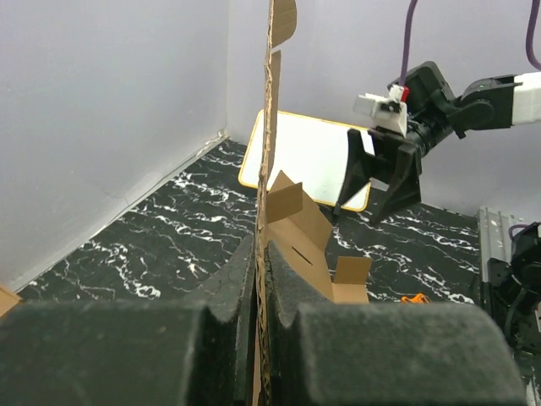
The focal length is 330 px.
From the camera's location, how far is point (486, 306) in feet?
1.91

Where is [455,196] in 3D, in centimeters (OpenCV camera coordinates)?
(48.5, -2.2, 83.6)

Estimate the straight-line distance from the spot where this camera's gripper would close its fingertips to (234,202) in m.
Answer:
0.62

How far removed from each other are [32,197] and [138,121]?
10.22 inches

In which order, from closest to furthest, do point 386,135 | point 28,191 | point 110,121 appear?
1. point 386,135
2. point 28,191
3. point 110,121

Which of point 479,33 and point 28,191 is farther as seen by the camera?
point 479,33

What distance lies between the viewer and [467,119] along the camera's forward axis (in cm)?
43.2

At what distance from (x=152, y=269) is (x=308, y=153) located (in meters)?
0.43

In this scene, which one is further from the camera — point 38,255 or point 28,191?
point 38,255

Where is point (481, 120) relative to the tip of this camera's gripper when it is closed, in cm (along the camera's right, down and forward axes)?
(28.0, -12.7, 27.0)

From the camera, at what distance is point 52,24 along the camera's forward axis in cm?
48.7

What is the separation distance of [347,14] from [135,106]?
1.645ft

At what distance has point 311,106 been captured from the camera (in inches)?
34.72

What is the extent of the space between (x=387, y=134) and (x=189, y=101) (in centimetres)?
55.3

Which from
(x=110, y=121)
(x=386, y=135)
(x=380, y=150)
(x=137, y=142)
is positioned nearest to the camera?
(x=386, y=135)

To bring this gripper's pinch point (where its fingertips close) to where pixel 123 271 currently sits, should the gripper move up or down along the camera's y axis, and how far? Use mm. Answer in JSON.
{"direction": "down", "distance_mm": 99}

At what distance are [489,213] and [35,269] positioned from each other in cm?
98.3

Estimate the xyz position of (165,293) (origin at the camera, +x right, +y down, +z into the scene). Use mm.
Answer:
(-167, 148, 558)

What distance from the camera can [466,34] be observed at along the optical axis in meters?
0.66

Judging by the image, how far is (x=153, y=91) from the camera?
71.7 centimetres

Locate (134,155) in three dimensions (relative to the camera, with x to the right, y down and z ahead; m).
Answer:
(-0.285, -0.110, 0.727)

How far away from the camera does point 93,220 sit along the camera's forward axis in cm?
66.2

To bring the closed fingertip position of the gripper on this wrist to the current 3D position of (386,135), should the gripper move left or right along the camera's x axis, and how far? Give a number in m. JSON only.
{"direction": "right", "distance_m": 0.172}

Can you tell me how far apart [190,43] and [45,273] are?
0.58 metres

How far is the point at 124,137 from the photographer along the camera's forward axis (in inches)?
26.90

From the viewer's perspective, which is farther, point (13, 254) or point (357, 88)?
point (357, 88)

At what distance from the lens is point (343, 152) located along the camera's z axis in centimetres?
77.8
